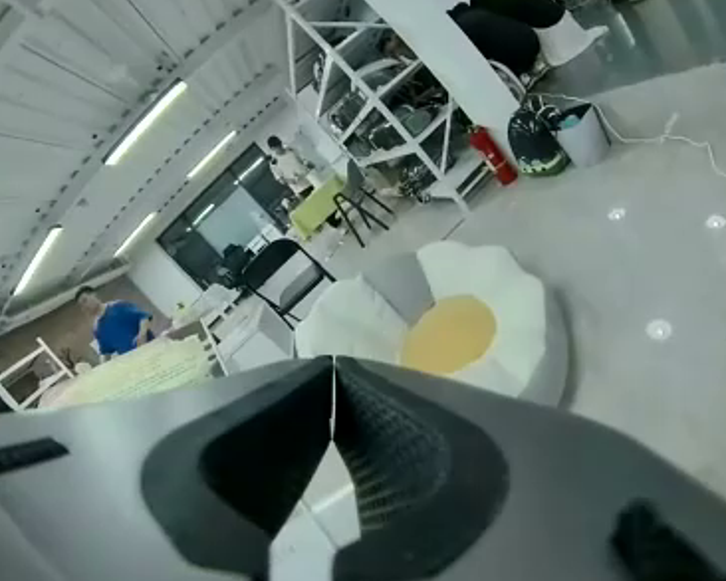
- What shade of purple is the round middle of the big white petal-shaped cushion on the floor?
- The round middle isn't purple; it is yellow-orange.
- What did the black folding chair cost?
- Can't tell from the photo
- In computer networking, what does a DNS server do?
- It translates domain names into IP addresses.
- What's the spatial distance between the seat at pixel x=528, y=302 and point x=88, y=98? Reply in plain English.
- That's roughly 11.9 feet.
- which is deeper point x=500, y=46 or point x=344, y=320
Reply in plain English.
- I'd go with point x=500, y=46.
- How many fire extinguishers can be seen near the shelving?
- One
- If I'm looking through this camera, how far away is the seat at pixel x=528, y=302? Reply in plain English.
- The seat at pixel x=528, y=302 sits about 3.0 feet away.
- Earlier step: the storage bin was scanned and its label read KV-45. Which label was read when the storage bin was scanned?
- KV-45
